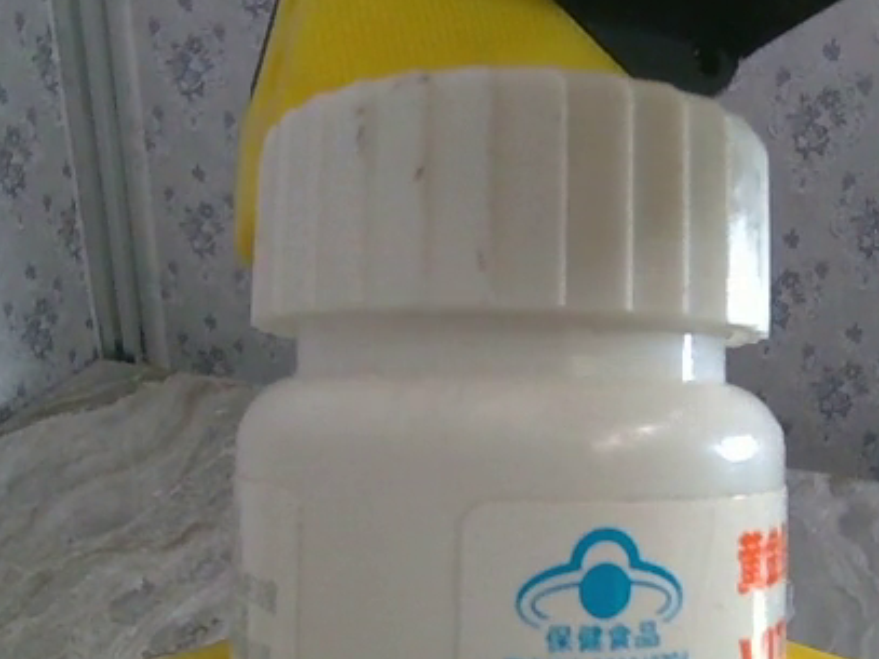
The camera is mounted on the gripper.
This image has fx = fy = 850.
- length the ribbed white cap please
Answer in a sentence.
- That's around 3.6 cm.
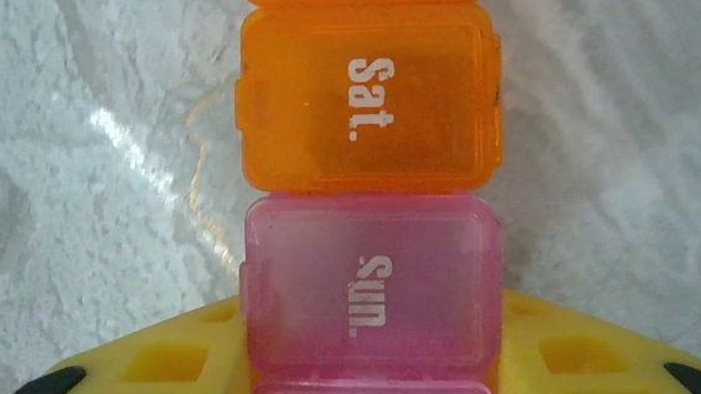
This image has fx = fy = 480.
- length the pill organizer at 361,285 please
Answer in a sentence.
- That's around 3.9 cm.
